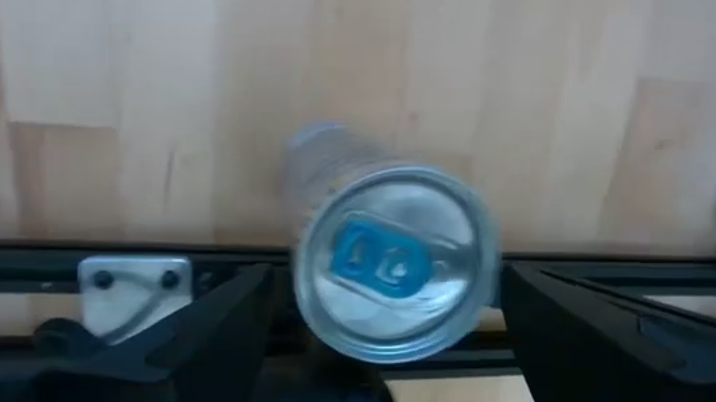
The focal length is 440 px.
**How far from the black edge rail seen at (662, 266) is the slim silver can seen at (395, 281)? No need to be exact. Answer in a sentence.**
Measured point to point, the slim silver can seen at (395, 281) and the black edge rail seen at (662, 266) are 0.26 m apart.

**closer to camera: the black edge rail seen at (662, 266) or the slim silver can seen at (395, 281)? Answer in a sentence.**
In the comparison between the black edge rail seen at (662, 266) and the slim silver can seen at (395, 281), the closer to the camera is the slim silver can.

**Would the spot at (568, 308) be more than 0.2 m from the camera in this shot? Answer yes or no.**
no

